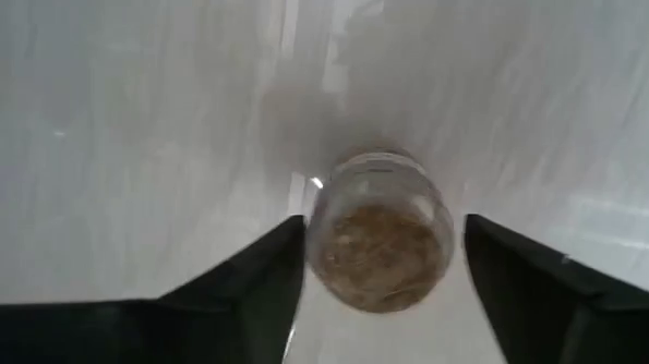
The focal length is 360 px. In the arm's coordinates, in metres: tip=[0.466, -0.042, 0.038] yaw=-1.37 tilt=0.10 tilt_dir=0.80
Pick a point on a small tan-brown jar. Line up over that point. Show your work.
Small tan-brown jar: pixel (381, 231)
Where the gripper would land: (389, 228)
Offset right in the image ≈ -0.003 m
Offset up in the image ≈ 0.006 m
Image right, in the arm's axes = (cos(yaw), sin(yaw)) = (cos(-1.37), sin(-1.37)) = (0.199, -0.980)
Image up, in the arm's axes = (-sin(yaw), cos(yaw)) = (0.980, 0.199)
Move = offset right × image right + offset up × image up = -0.003 × (0.199, -0.980) + 0.006 × (0.980, 0.199) = (0.005, 0.004) m
Goal = tip + move = (0.466, -0.042) + (0.005, 0.004) = (0.471, -0.038) m
Distance to move = √(0.005² + 0.004²) = 0.006 m
Lined up to begin with (within 0.02 m)? 0.006 < 0.02, so yes
